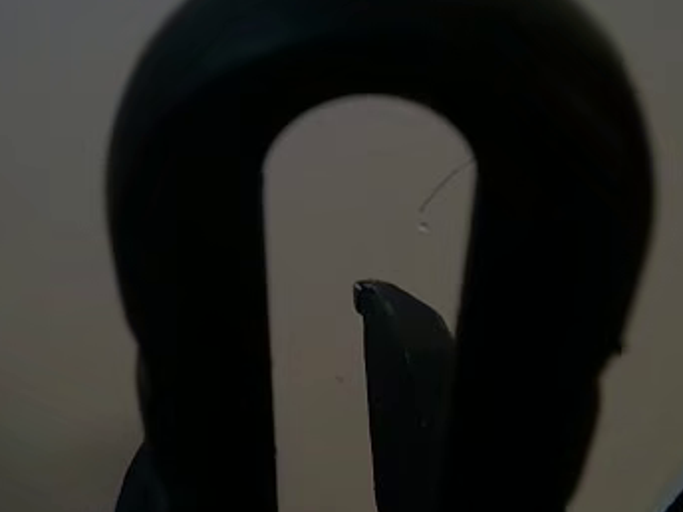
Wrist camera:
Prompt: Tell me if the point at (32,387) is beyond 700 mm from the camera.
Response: No.

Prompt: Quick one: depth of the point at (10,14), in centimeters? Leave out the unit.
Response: 29.1

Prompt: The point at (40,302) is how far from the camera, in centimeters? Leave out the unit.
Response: 39.0

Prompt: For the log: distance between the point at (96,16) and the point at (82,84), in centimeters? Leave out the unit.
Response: 3.0

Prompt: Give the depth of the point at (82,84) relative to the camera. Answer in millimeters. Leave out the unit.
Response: 302

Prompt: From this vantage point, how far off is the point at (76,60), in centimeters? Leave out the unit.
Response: 29.6

